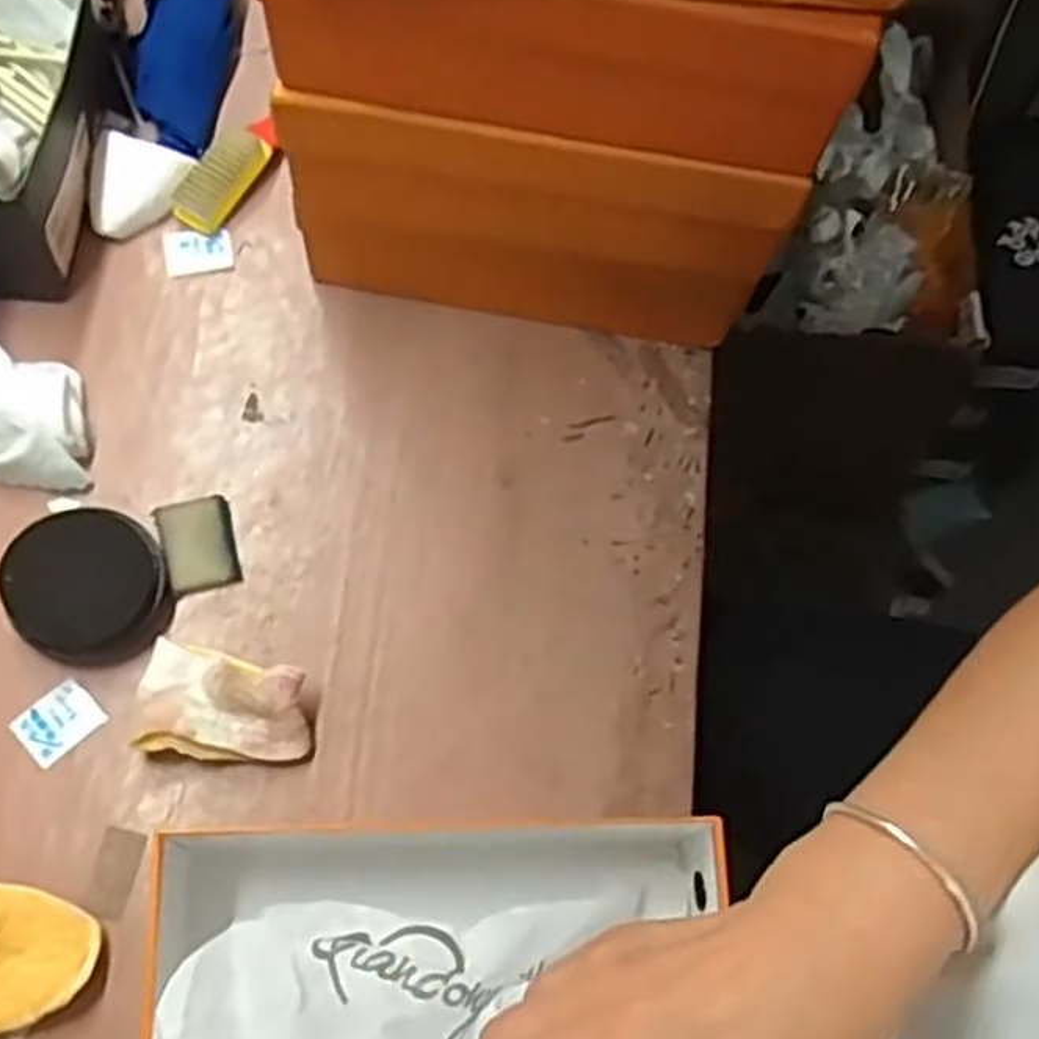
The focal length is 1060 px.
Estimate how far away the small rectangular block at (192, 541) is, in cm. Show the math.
Edge pixels: (189, 499), (212, 592)
Actual size ~ 6.0 cm
Size in pixels = sqrt((212 - 189)**2 + (592 - 499)**2) = 96 px
Depth = focal length * actual size / size in pixels = 1060 * 6.0 / 96 = 66.2 cm
